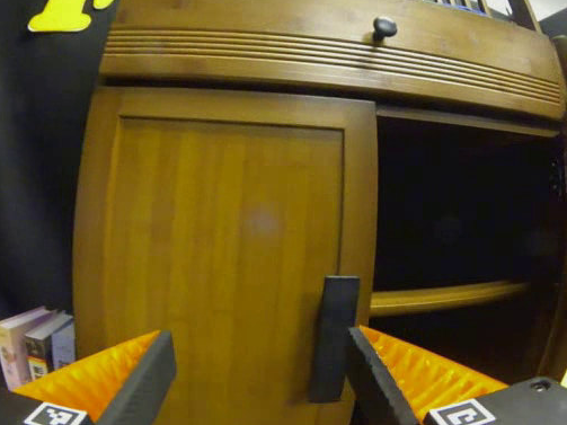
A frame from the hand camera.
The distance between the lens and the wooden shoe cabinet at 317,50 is 323 mm.
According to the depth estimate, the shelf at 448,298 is 370 mm from the camera.
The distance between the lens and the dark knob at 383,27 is 310 mm.
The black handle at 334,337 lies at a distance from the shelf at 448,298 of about 161 mm.
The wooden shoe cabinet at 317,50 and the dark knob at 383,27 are 76 mm apart.
